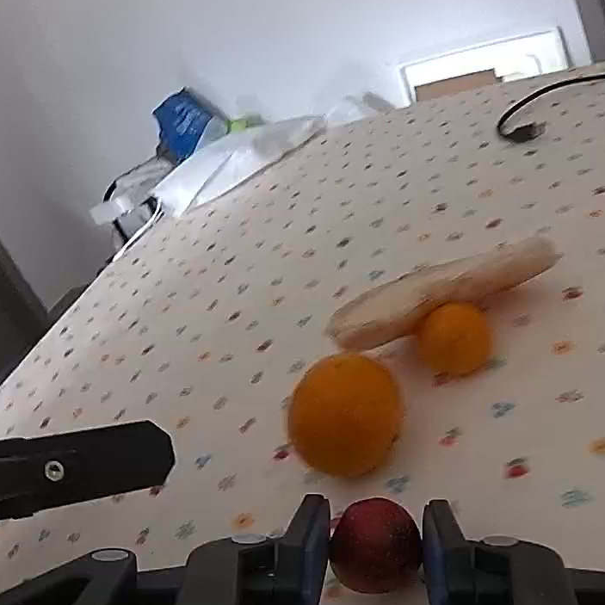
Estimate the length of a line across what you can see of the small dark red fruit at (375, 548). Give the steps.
Physical span ≈ 2.0 cm
Opposite edges: (375, 497), (375, 594)
Span in pixels = 594 - 497 = 97 px
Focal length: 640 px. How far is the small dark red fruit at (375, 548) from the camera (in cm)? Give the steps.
Distance from the camera = focal length * physical span / span in pixels = 640 * 2.0 / 97 = 13.2 cm
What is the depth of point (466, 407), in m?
0.212
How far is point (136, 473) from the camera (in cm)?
15.1
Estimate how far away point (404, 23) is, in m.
1.605
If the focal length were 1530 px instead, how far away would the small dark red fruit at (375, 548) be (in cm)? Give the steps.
Distance from the camera = focal length * physical span / span in pixels = 1530 * 2.0 / 97 = 31.5 cm
